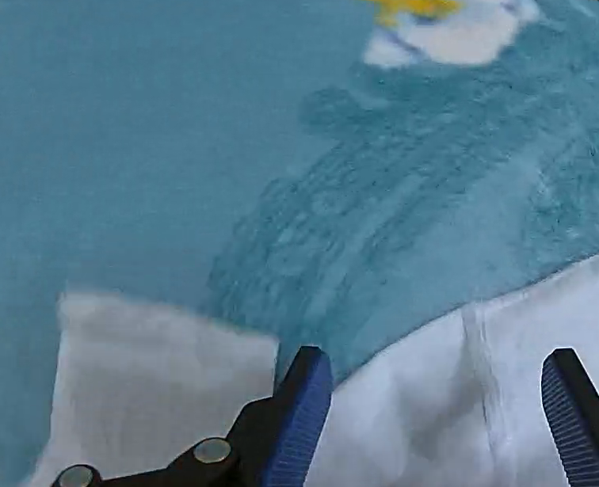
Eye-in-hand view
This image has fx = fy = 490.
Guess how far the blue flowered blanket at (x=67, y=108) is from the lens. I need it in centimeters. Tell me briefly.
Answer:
Looks like 17.4cm.
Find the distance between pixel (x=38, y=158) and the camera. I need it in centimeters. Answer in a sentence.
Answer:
That's 17.2cm.
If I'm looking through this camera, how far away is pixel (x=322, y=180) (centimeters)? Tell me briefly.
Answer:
Estimated at 16.0cm.
